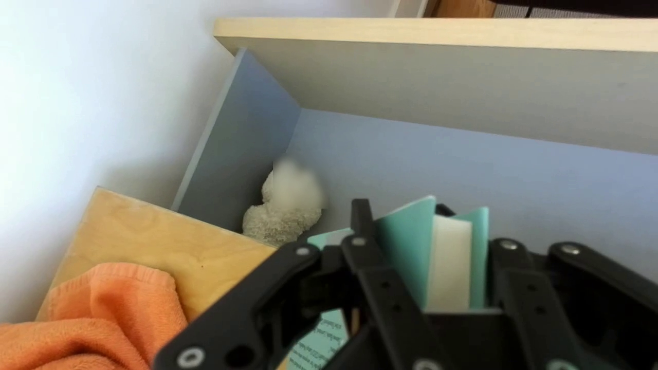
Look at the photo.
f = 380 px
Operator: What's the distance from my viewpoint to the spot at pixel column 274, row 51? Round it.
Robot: 47cm.
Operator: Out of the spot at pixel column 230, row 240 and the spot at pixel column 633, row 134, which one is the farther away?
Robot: The spot at pixel column 633, row 134.
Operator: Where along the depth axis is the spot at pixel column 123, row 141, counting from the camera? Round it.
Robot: 47cm.
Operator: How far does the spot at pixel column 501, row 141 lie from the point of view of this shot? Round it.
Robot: 47cm.
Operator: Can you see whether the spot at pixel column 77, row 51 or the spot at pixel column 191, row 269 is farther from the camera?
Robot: The spot at pixel column 77, row 51.
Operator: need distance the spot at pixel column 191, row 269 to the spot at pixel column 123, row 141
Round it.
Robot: 25cm.
